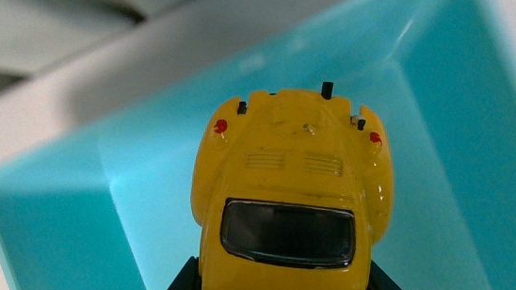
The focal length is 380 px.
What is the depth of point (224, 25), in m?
0.261
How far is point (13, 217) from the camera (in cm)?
20.0
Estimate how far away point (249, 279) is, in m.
0.074
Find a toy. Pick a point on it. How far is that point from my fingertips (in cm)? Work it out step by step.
Where the fingertips would meet: at (269, 260), depth ≈ 10.2 cm
Toy: at (286, 262), depth ≈ 7.3 cm
Ahead = object depth − fingertip depth = 7.3 − 10.2 = -2.9 cm
Right of the fingertips ≈ 0.1 cm
Down from the fingertips ≈ -0.6 cm
Straight-line distance = √(ahead² + right² + down²) = √((-2.9)² + 0.1² + (-0.6)²) = 3.0 cm
